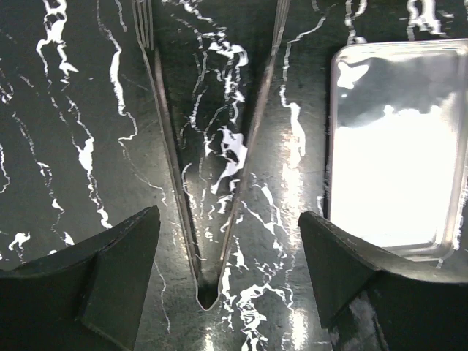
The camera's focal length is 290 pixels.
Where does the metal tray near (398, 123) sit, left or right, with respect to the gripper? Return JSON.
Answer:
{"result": "right"}
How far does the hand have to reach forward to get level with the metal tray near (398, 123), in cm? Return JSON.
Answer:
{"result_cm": 11.2}
